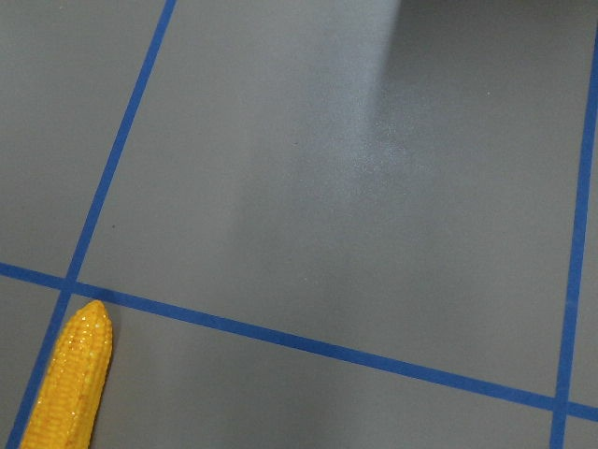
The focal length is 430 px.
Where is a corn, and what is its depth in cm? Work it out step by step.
Position in the image: (63, 416)
Edges: (47, 371), (102, 386)
Span in the image = sqrt((102 - 47)^2 + (386 - 371)^2) = 57 px
True span ≈ 4.0 cm
Depth = focal length * true span / span in the image = 430 * 4.0 / 57 = 30.2 cm
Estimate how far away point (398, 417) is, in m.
0.33
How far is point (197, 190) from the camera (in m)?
0.38
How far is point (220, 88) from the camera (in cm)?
39.4
